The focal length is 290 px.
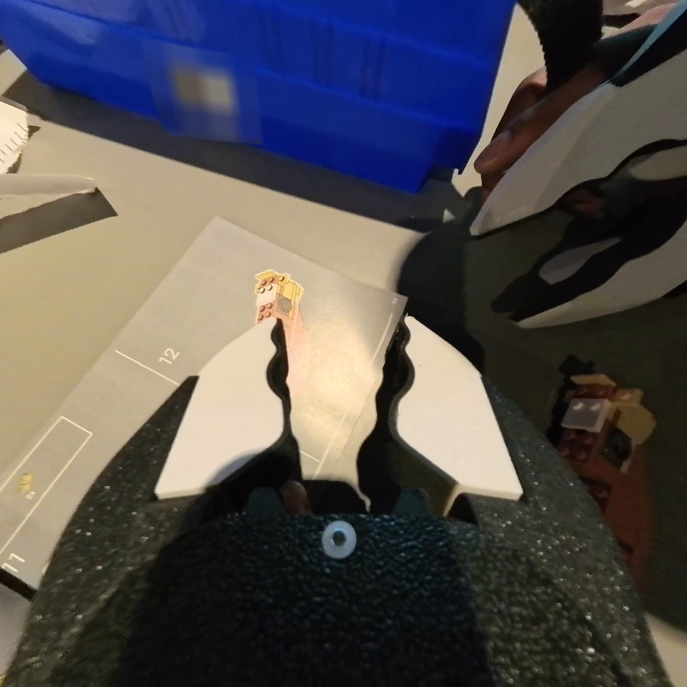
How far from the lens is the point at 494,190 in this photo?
0.368ft

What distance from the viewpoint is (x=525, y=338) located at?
0.541 feet

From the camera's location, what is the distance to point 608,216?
0.560 ft

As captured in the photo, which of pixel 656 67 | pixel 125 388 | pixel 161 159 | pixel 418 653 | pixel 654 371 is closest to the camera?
pixel 418 653

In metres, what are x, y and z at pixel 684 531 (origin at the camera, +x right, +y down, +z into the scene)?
(0.165, 0.091, 0.140)

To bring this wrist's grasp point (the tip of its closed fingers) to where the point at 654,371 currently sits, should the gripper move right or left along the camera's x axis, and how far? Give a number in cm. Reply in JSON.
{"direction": "right", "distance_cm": 17.8}

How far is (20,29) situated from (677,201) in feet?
1.10

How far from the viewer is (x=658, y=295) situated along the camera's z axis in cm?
11.7

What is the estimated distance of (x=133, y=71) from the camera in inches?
6.46

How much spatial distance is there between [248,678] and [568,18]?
204 mm

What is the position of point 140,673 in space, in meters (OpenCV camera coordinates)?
(-0.026, 0.042, 0.036)

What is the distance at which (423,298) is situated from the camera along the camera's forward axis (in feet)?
0.55

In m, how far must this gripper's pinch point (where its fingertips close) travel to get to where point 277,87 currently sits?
0.12

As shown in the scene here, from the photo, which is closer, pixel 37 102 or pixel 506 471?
pixel 506 471

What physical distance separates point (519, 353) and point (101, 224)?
25.0cm

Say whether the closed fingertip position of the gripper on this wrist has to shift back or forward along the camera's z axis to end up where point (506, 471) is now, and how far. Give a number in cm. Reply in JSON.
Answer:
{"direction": "back", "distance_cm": 7.9}

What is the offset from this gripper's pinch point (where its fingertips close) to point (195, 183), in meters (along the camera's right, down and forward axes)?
(-0.092, -0.089, 0.038)

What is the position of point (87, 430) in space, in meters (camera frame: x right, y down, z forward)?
(-0.116, 0.040, 0.131)

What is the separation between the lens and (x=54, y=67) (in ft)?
0.58

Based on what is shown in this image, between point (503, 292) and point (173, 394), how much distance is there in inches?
6.96

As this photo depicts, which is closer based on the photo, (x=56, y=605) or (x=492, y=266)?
(x=56, y=605)

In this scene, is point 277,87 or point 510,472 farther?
point 277,87

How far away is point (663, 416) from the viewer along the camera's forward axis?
156mm

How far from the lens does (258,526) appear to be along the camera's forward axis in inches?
1.99

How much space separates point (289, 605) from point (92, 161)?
0.833 feet

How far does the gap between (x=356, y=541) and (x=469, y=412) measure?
0.05 m

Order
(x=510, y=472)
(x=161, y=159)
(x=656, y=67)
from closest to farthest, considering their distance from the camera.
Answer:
1. (x=510, y=472)
2. (x=656, y=67)
3. (x=161, y=159)
